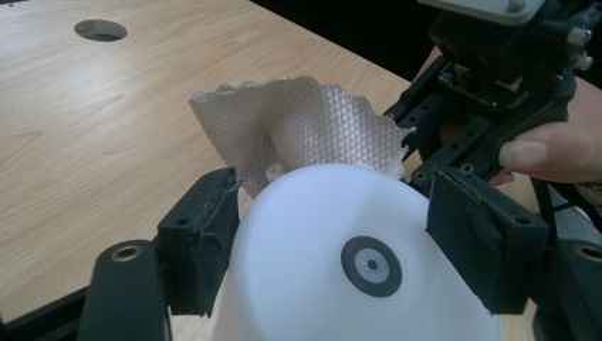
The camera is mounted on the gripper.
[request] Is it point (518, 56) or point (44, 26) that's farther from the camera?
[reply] point (44, 26)
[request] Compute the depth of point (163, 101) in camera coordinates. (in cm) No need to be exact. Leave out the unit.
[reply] 29
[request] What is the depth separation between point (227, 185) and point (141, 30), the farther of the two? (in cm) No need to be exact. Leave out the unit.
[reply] 27
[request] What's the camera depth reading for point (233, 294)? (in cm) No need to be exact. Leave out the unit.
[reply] 7
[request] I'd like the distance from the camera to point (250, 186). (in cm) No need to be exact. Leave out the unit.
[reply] 14
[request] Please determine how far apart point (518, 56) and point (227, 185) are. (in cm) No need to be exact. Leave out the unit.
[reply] 13
